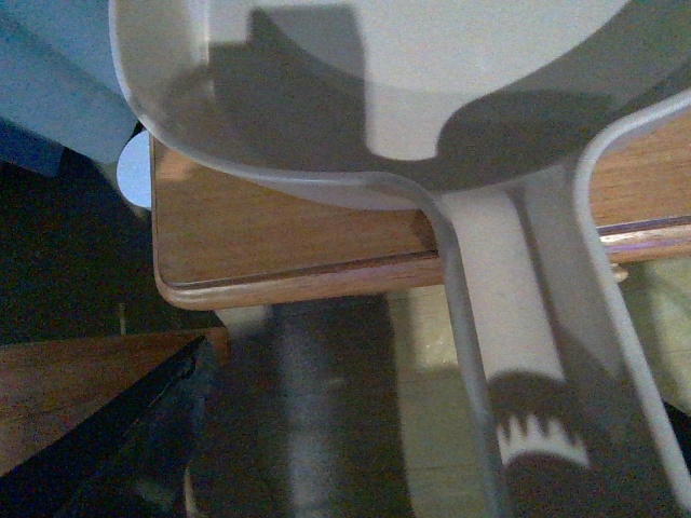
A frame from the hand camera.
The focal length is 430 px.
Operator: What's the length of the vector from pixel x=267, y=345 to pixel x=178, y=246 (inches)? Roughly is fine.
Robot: About 21in apart.
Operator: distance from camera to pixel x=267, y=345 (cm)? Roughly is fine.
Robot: Its depth is about 70cm.
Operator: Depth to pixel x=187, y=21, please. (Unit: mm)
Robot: The depth is 189mm.
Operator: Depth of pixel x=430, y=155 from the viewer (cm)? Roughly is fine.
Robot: I'd estimate 16cm.
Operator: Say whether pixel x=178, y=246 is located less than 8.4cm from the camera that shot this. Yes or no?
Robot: No
